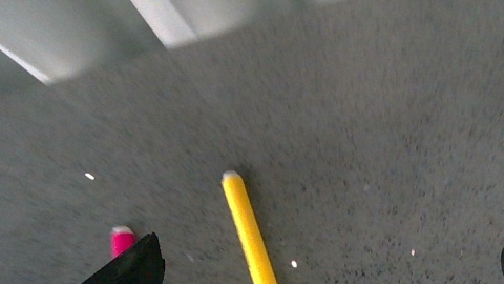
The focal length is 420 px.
the pink pen range from camera (cm): 32.9
lateral move to align with the pink pen (cm; use signs: + is right): -14.3
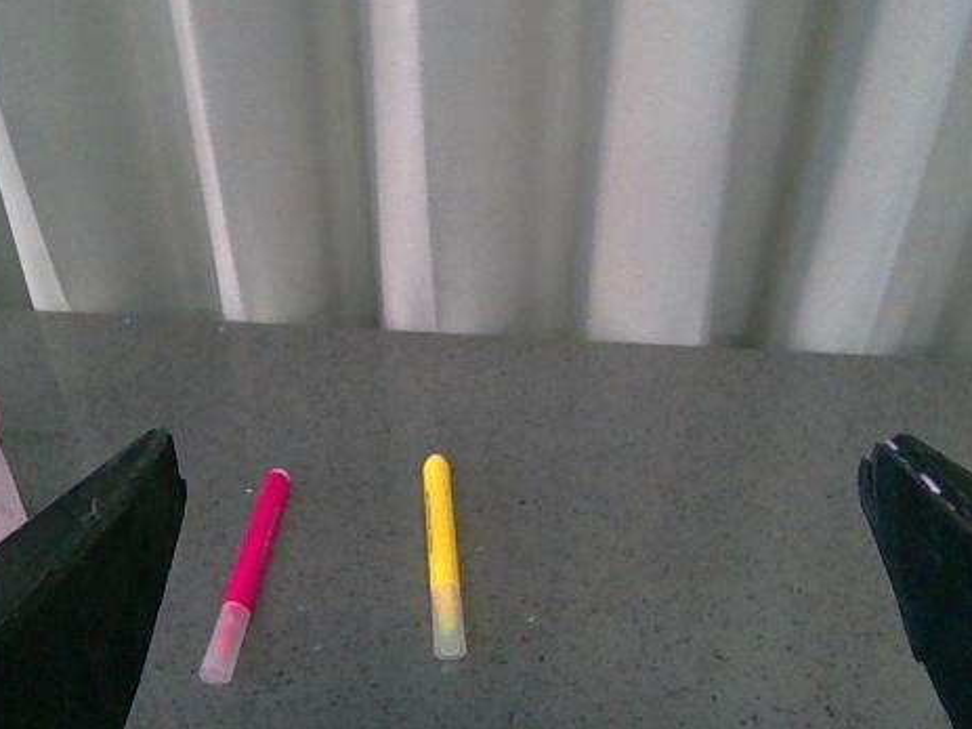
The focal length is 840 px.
the pink pen range from camera (cm): 42.3
lateral move to align with the pink pen (cm; positive means right): -11.0
